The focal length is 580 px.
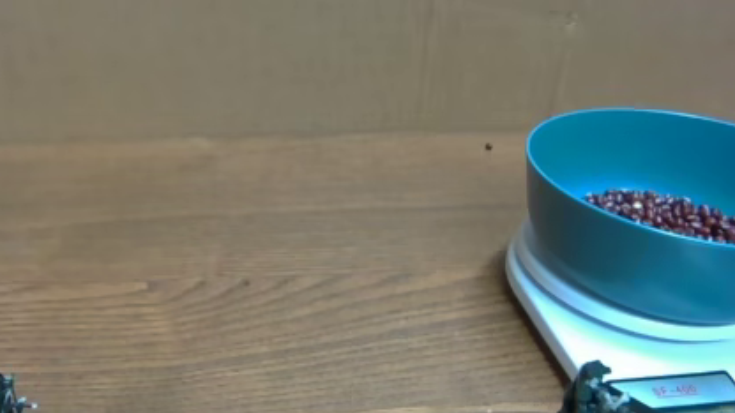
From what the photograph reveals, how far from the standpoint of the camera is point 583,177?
1.390 feet

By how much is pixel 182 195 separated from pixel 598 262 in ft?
1.104

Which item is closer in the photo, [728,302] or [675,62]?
[728,302]

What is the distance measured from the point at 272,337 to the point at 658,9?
0.524 m

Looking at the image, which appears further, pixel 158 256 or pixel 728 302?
pixel 158 256

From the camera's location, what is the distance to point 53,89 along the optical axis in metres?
0.555

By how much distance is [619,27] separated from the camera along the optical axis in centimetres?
62.1

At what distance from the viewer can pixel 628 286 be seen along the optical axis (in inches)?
12.27

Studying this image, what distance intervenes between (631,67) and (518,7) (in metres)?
0.148

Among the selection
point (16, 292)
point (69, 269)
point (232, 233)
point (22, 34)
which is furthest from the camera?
point (22, 34)

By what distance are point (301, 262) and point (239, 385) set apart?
12.3cm

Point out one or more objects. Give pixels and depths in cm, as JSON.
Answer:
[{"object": "cardboard wall", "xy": [258, 6], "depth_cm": 55.0}]

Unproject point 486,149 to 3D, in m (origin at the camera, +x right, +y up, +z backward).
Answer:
(0.119, 0.059, -0.607)

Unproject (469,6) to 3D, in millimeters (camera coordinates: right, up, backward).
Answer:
(99, 199, -584)

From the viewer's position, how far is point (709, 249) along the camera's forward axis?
27.8 centimetres

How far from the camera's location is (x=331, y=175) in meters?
0.541

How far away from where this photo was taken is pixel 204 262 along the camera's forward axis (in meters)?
0.412

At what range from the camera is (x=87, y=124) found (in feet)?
1.900
